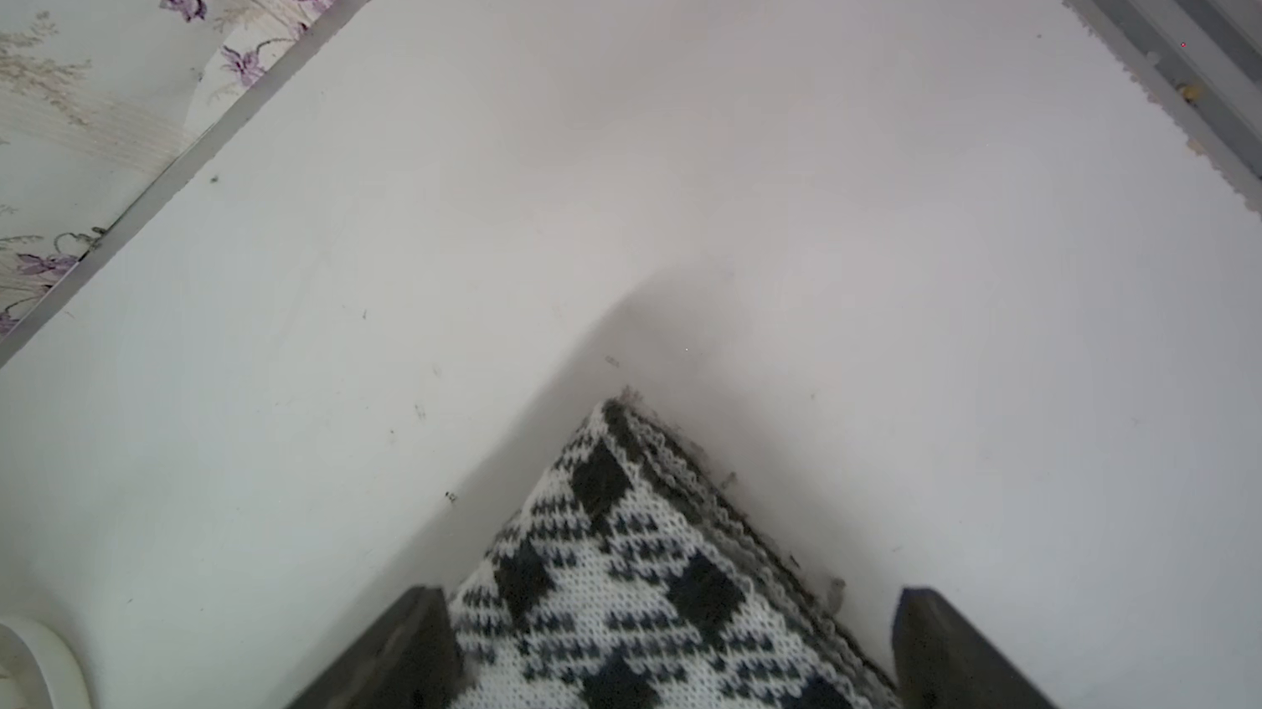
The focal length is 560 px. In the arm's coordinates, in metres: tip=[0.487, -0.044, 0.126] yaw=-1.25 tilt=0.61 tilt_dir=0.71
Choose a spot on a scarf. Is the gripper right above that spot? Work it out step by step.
Scarf: at (633, 670)
Spot straight below the gripper: (743, 475)
Gap right in the image: about -0.028 m
Gap up in the image: about -0.046 m
Image right, in the arm's axes = (cos(yaw), sin(yaw)) = (cos(-1.25), sin(-1.25)) = (0.315, -0.949)
Image up, in the arm's axes = (-sin(yaw), cos(yaw)) = (0.949, 0.315)
Move = gap right * image right + gap up * image up = -0.028 * (0.315, -0.949) + (-0.046) * (0.949, 0.315) = (-0.052, 0.012) m
New position = tip + move = (0.487, -0.044) + (-0.052, 0.012) = (0.435, -0.032) m
Distance to move = sqrt((-0.052)^2 + 0.012^2) = 0.053 m
Lined up (within 0.02 m)? 0.053 >= 0.02, so no
